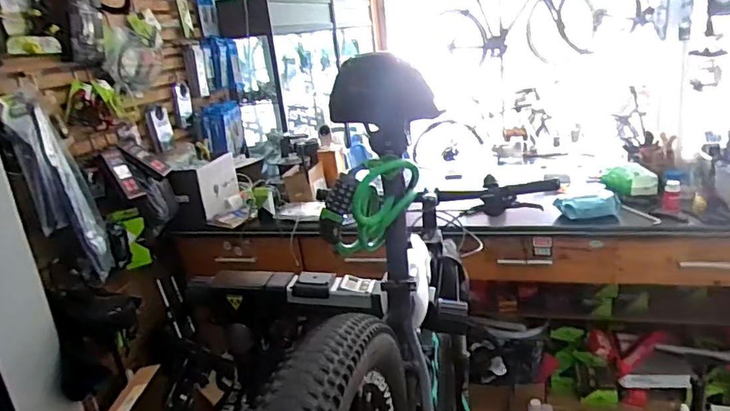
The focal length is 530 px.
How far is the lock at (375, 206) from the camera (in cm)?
72.1
